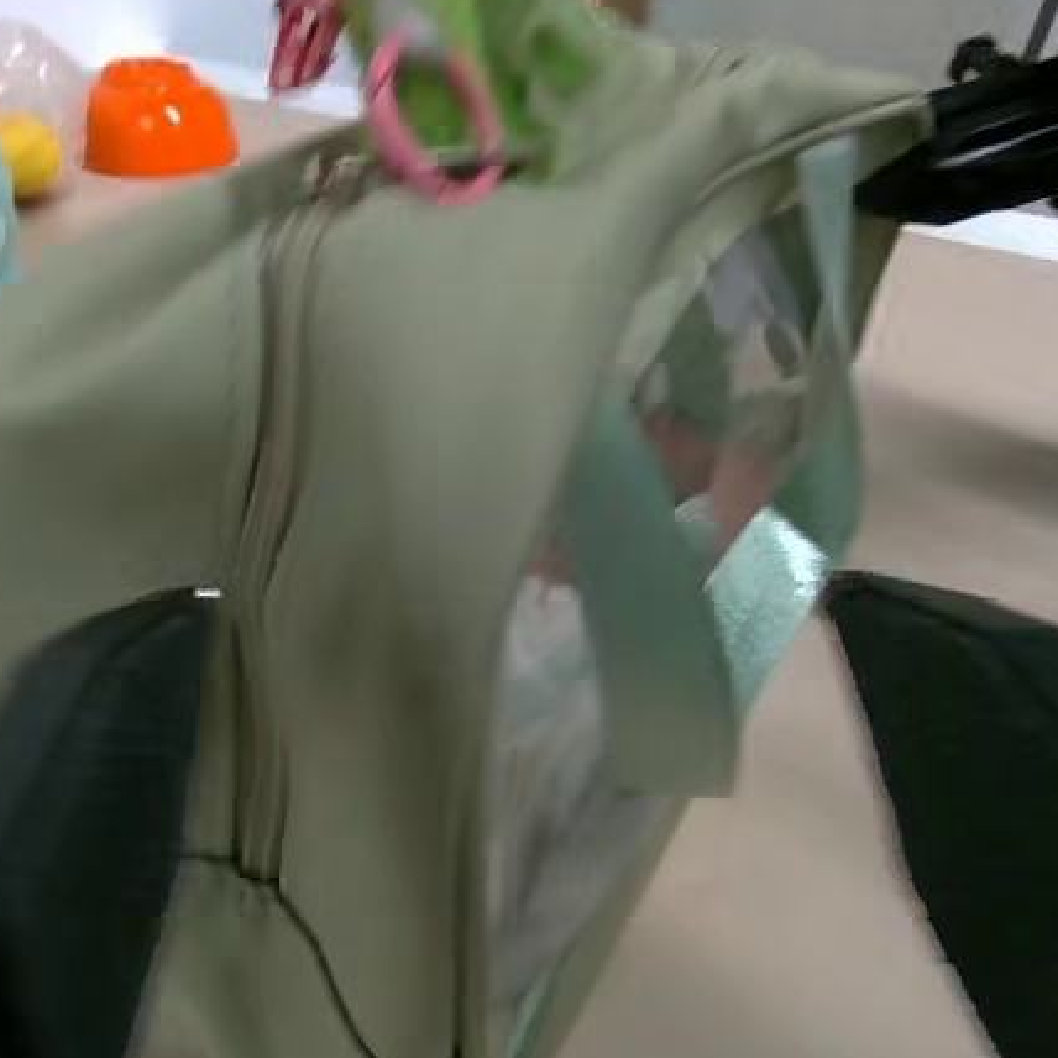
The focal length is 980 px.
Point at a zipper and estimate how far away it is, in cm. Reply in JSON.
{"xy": [342, 179], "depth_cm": 11.4}
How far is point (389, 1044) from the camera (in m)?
0.12
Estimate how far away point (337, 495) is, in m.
0.10
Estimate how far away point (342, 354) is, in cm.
10.1
